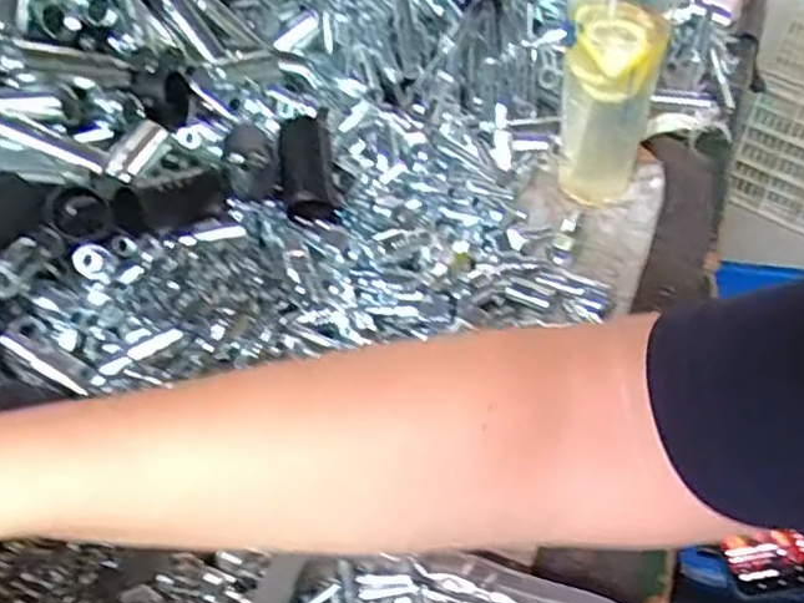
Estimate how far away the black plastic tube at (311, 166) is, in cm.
49.4
